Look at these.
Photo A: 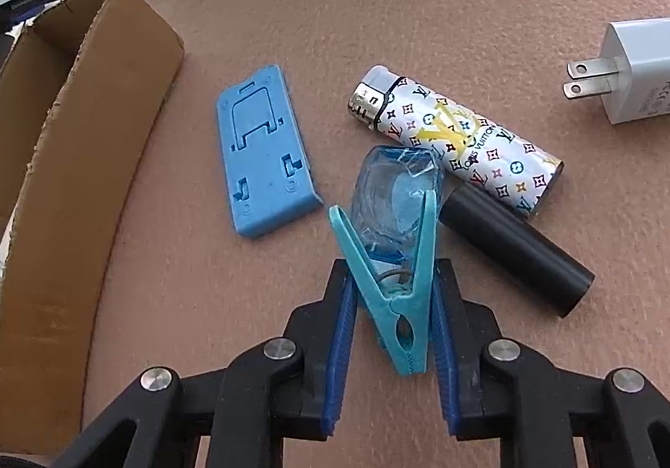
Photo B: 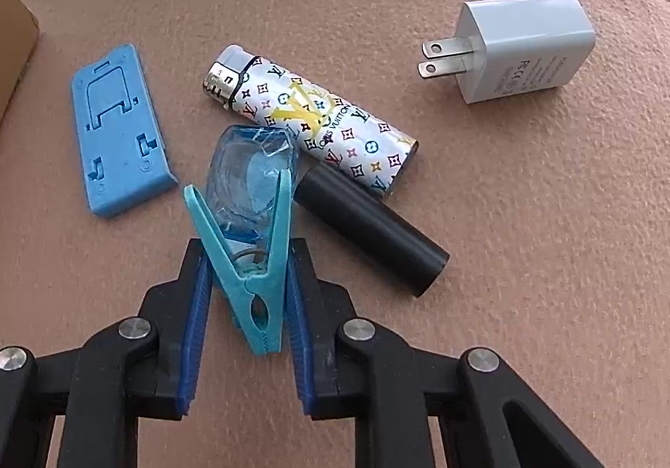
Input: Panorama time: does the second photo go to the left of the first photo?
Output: No
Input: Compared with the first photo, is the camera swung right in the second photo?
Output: Yes
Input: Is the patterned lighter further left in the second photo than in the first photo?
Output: Yes
